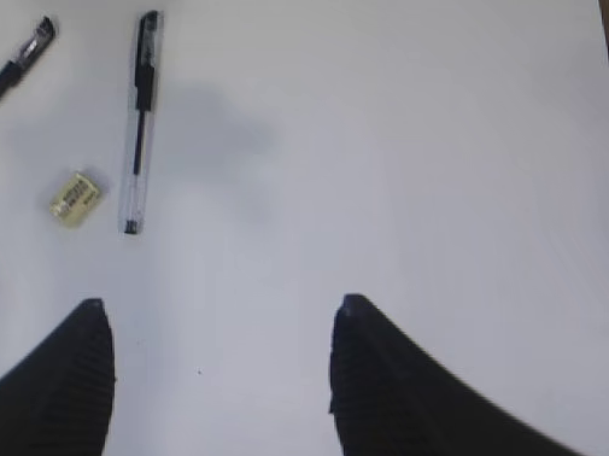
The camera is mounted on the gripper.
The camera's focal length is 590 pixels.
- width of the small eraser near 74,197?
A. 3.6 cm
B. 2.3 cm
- B.
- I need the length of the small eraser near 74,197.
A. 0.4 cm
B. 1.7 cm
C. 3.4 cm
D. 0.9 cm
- C.
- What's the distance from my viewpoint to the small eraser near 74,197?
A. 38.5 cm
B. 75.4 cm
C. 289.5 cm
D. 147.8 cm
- A.
